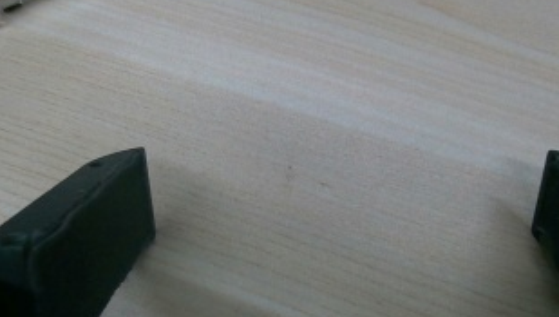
Q: Could you figure out which of the surface at (11, 2) and the surface at (521, 105) is farther away?
A: The surface at (11, 2).
Q: Depth reading at the surface at (442, 6)?
A: ~12.4 centimeters.
Q: What's the z-distance of the surface at (60, 153) from the camera?
A: ~11.1 centimeters.
Q: What's the camera depth reading for the surface at (331, 80)?
A: ~11.5 centimeters.
Q: Where along the depth axis is the surface at (149, 270), counting from the camera?
A: ~9.7 centimeters.
Q: What's the z-distance of the surface at (346, 256) from the camera?
A: ~9.5 centimeters.
